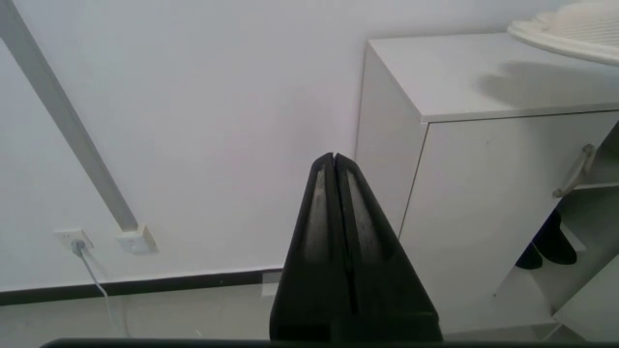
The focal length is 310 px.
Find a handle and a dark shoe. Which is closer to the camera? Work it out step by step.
Handle: pixel (559, 192), depth ≈ 45.1 cm
Dark shoe: pixel (551, 243), depth ≈ 69.5 cm
Depths: 45.1 < 69.5
Answer: handle
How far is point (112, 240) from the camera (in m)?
0.804
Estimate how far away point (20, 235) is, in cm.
76.1
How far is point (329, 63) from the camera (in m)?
0.585
